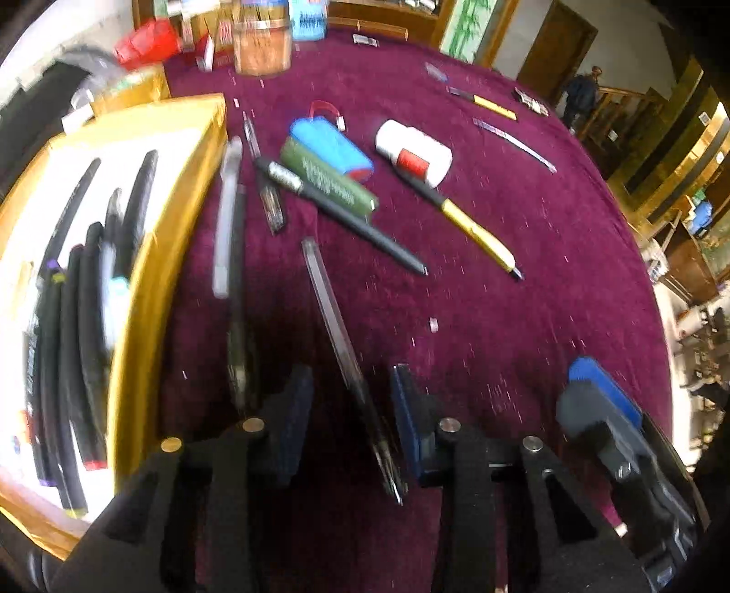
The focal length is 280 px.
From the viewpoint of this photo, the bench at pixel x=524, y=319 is 16.7 cm away.
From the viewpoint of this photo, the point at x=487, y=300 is 16.9 cm away.
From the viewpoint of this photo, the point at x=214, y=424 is 11.2 cm away.
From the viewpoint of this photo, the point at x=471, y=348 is 15.2 cm away.
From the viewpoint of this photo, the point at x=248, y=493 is 5.2 cm away.
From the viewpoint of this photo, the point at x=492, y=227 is 20.0 cm away.
